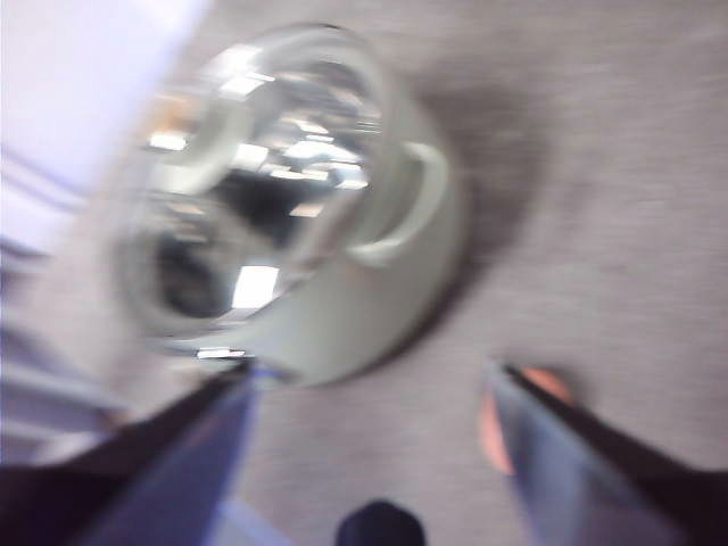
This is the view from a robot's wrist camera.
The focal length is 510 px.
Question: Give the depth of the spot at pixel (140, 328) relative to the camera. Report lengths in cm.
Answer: Maybe 34.2 centimetres.

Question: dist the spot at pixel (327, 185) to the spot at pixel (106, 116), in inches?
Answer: They're about 22.7 inches apart.

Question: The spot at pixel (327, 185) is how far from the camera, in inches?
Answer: Looks like 17.1 inches.

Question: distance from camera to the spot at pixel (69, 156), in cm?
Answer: That's 81.1 centimetres.

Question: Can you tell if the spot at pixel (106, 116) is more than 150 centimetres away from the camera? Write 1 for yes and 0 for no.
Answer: 0

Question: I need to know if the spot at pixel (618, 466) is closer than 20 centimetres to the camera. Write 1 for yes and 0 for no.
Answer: 1

